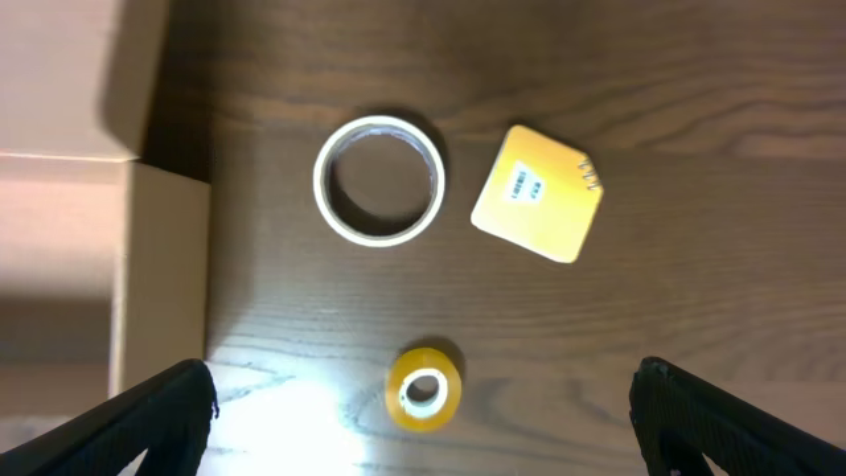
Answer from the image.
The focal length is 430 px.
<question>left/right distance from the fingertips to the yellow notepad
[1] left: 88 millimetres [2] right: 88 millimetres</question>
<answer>[2] right: 88 millimetres</answer>
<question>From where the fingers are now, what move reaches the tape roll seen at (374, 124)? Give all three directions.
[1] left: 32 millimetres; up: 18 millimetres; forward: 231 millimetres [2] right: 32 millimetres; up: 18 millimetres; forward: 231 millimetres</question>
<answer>[1] left: 32 millimetres; up: 18 millimetres; forward: 231 millimetres</answer>
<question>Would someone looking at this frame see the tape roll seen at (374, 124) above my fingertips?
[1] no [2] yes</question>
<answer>[2] yes</answer>
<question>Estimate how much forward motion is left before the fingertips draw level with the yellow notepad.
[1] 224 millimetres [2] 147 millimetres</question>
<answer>[1] 224 millimetres</answer>
